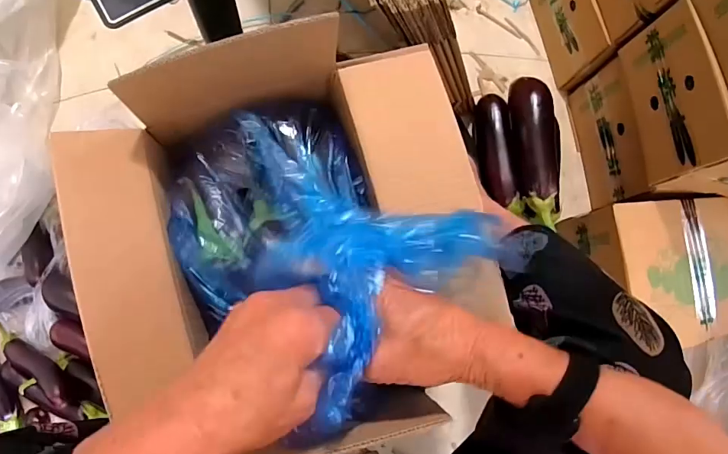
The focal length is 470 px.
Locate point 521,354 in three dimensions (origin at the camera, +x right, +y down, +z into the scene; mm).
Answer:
(89, 67, 245)

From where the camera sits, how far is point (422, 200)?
387 millimetres

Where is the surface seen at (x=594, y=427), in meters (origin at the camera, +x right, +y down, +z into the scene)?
(0.136, 0.107, 0.229)

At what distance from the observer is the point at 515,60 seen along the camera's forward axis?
77.9 cm

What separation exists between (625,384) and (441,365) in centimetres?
11.0

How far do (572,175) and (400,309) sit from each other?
2.091 ft

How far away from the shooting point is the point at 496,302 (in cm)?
37.6

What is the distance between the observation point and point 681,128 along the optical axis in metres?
0.49

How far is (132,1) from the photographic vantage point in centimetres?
40.3

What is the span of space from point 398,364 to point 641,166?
52.9cm

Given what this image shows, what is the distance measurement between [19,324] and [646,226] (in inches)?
37.33

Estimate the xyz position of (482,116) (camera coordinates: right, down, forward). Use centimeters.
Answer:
(18.4, -17.7, 70.5)

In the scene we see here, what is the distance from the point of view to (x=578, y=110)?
747mm

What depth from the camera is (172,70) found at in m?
0.32

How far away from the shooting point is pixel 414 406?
338 millimetres

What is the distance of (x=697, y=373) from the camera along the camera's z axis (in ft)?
2.33
